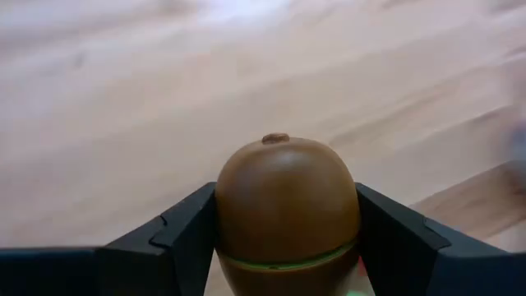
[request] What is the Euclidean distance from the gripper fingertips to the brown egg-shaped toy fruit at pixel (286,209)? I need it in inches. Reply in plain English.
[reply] Right now, the brown egg-shaped toy fruit at pixel (286,209) is 1.2 in from the gripper tips.
